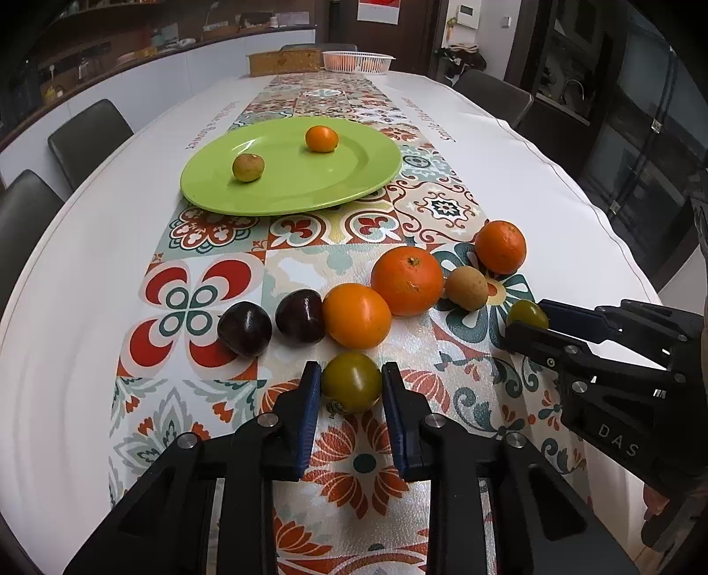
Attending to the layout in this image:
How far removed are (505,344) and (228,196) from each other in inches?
9.13

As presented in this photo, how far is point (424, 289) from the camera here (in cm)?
13.6

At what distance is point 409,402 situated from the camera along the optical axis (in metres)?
0.092

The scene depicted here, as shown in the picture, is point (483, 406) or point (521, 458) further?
point (483, 406)

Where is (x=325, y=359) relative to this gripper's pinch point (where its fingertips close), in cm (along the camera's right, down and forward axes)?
(-1.3, -0.4, 0.8)

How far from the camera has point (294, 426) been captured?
7.9 cm

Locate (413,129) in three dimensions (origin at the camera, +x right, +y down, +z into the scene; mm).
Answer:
(95, -255, 342)

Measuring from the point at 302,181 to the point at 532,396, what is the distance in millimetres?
242

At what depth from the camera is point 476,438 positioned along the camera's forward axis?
72mm

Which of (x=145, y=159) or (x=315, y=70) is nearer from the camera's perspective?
(x=145, y=159)

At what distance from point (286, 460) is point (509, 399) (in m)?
0.125

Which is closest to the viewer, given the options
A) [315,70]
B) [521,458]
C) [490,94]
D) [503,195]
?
[521,458]

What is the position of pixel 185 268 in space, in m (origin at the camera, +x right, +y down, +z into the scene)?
(-0.118, -0.023, 0.168)

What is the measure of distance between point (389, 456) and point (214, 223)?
0.204m

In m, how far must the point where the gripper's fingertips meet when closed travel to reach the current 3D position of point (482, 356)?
0.078

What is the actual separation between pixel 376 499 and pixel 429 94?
81.0 centimetres

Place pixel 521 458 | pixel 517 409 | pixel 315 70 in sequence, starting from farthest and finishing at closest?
pixel 315 70
pixel 517 409
pixel 521 458

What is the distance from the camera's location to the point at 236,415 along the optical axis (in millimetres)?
117

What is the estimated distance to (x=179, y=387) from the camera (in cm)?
12.1

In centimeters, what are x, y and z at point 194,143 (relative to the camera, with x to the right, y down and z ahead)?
(-22.9, -23.1, 30.2)

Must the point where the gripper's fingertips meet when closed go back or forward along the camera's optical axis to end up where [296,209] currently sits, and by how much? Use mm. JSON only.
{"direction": "forward", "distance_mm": 43}

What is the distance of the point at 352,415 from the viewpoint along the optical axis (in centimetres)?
12.2

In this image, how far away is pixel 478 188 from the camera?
0.833 feet

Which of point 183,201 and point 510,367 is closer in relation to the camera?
point 510,367

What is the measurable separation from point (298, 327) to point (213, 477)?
0.080 meters

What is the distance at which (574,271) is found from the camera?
0.196 meters

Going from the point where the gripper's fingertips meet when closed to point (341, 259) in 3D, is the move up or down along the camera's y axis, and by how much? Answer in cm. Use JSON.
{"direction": "up", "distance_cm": 6.2}
